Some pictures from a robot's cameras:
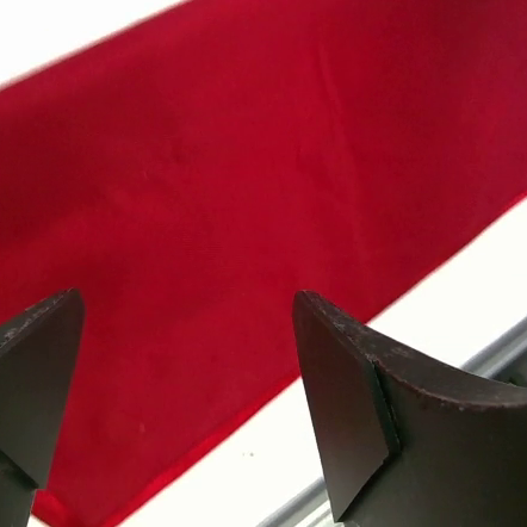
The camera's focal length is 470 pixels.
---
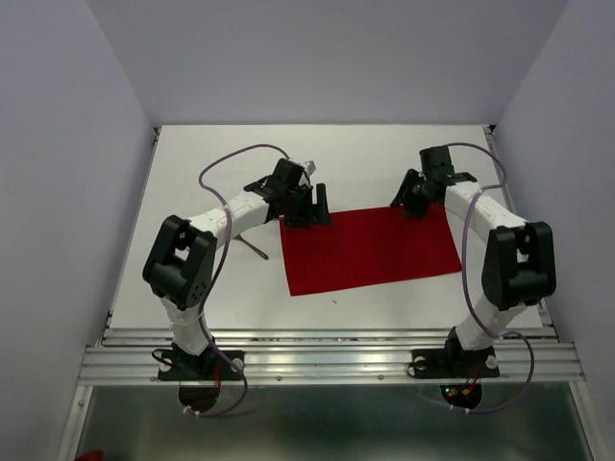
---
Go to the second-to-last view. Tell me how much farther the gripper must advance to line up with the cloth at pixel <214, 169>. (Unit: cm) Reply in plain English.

That'd be 8.8 cm.

